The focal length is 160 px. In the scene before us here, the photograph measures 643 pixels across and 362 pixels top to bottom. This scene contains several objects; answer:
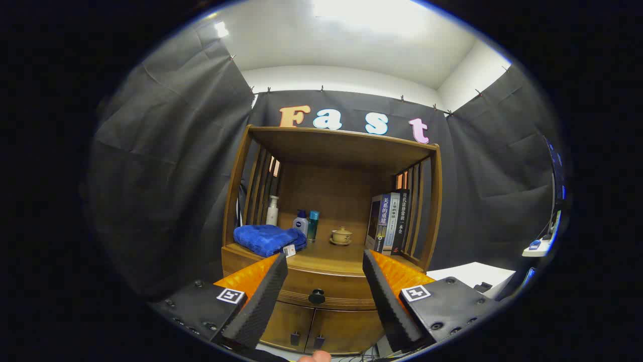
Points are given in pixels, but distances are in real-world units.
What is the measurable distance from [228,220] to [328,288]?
0.339 metres

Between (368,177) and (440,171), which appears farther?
(368,177)

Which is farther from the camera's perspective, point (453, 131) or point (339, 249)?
point (453, 131)

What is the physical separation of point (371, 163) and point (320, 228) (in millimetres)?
404

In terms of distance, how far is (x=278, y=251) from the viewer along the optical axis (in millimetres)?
392

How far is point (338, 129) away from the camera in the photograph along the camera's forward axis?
4.488 ft

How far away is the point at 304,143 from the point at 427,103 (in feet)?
6.553

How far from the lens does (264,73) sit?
2.075m

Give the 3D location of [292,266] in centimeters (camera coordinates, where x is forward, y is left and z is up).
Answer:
(36.5, 8.4, -22.7)

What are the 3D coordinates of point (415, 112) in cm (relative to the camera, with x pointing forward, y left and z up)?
(140.0, -95.4, 91.8)

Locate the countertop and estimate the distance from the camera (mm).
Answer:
[326, 254], 506 mm

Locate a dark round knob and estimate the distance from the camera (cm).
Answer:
(316, 296), 30.4 cm

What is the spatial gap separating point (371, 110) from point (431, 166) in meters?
1.296

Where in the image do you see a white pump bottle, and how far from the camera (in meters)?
(272, 210), 0.660 meters

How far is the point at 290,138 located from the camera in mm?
479

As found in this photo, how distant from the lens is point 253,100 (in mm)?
1425

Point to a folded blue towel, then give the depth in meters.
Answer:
(269, 239), 0.398 meters

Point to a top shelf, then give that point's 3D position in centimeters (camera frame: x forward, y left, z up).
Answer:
[341, 143], at (48.0, -4.8, 15.3)

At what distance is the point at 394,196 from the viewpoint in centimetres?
55.2

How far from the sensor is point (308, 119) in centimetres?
142.0

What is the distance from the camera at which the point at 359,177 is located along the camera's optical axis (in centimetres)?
76.6

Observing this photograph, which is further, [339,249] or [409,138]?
[409,138]

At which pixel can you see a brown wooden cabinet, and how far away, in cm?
(331,281), 34.1 cm
